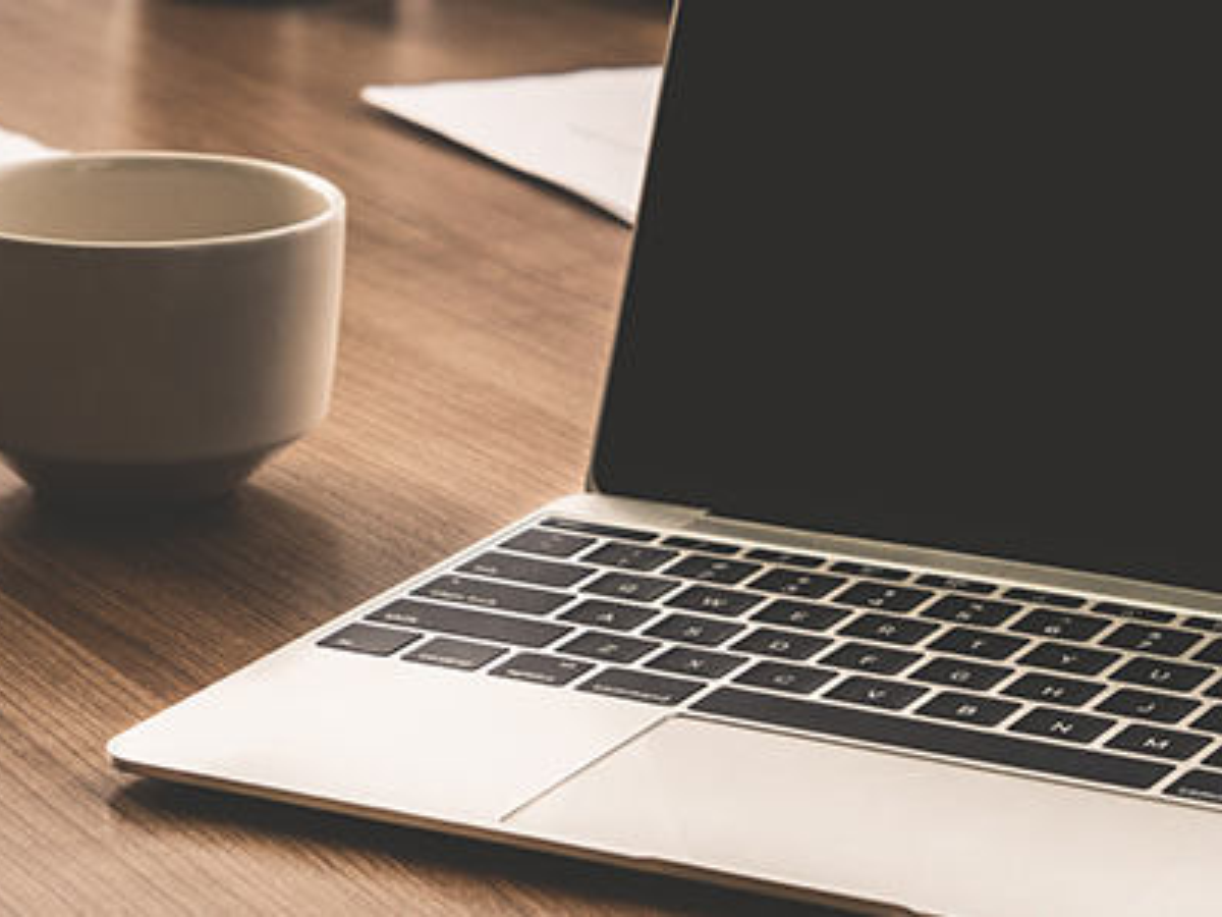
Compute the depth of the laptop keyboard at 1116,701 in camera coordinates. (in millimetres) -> It's about 587 mm away.
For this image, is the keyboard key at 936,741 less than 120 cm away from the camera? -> yep
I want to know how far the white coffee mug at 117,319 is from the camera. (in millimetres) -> Its depth is about 674 mm.
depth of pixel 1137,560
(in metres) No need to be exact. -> 0.65 m or so.
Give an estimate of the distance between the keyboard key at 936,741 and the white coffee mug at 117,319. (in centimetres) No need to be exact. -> About 19 cm.
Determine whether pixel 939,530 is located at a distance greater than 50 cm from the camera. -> yep
